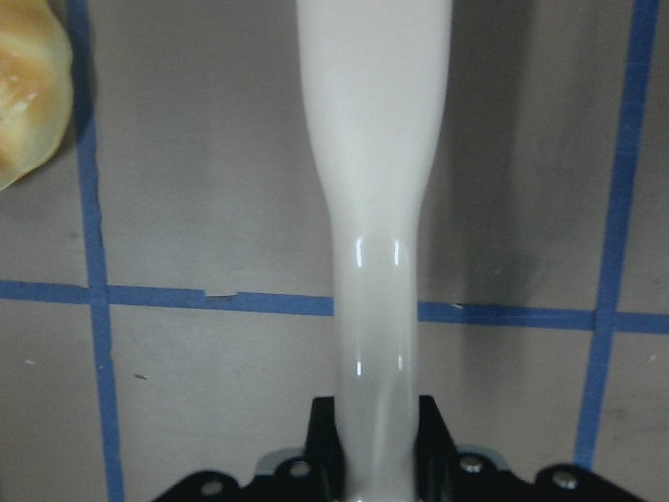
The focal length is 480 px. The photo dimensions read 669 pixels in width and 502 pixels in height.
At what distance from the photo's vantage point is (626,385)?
0.757 feet

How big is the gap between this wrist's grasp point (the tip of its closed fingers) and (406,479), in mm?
28

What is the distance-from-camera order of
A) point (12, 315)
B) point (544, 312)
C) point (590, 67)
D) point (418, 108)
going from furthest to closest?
point (12, 315)
point (544, 312)
point (590, 67)
point (418, 108)

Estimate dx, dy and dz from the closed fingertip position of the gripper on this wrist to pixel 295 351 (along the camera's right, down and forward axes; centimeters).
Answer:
(-3.3, -0.8, 8.0)

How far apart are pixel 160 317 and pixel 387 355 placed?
0.499 feet

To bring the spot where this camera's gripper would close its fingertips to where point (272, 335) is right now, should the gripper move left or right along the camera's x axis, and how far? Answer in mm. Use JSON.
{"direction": "left", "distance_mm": 45}

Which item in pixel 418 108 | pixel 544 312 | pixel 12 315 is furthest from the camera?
pixel 12 315

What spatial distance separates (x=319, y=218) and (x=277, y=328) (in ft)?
0.195

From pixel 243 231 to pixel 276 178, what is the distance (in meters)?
0.030

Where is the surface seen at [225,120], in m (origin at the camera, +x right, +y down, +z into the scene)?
(-0.052, -0.057, 0.217)

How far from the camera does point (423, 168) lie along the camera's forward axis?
0.430ft

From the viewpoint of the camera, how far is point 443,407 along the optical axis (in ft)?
0.788

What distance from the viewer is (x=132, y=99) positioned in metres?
0.218

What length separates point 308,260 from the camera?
229 millimetres

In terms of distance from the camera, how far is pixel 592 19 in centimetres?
19.8

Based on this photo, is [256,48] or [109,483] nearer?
[256,48]

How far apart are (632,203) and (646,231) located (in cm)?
1.5

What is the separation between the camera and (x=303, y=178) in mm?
220

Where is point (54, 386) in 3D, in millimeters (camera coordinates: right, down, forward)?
(-151, 73, 254)

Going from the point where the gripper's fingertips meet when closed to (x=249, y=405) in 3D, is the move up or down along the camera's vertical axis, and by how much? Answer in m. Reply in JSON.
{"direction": "down", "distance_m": 0.021}

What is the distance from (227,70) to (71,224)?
106 millimetres

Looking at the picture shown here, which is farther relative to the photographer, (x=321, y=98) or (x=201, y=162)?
(x=201, y=162)

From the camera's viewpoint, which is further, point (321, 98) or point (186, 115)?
point (186, 115)

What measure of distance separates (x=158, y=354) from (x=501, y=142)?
0.636 feet

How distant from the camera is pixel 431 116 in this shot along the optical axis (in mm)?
128

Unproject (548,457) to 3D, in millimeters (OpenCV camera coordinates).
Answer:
(104, 105, 242)

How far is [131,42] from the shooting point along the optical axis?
0.212 m
